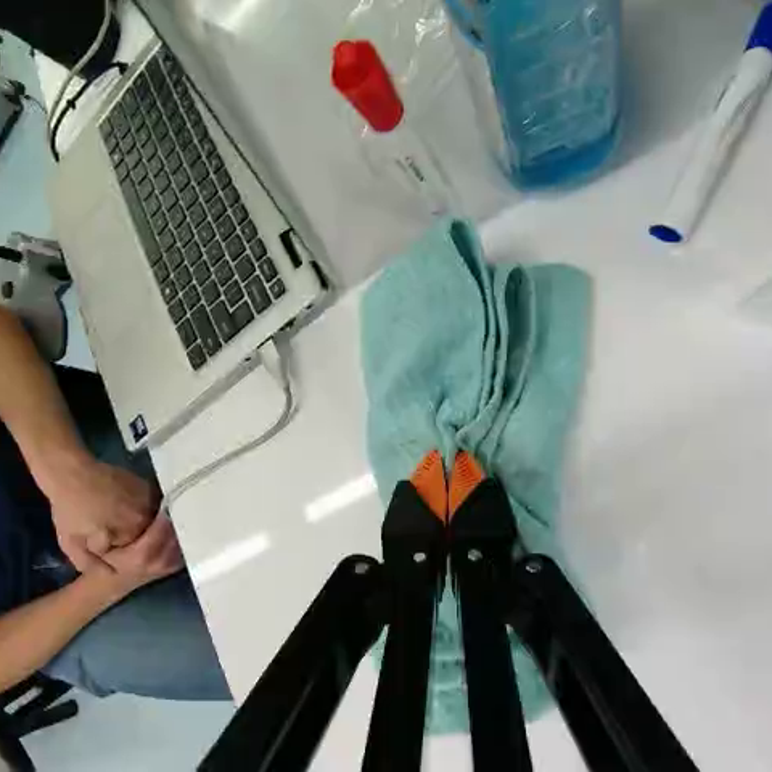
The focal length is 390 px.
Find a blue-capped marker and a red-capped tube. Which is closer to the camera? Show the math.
Blue-capped marker: at (724, 137), depth ≈ 17.9 cm
Red-capped tube: at (367, 87), depth ≈ 13.2 cm
Compare the depths: 13.2 < 17.9
Closer to the camera: red-capped tube
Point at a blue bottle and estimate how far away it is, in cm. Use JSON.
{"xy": [557, 98], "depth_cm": 15.7}
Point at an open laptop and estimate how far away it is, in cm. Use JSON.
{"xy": [188, 211], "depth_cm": 30.1}
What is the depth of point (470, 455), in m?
0.180
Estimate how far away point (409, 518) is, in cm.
13.7
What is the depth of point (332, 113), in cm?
27.4
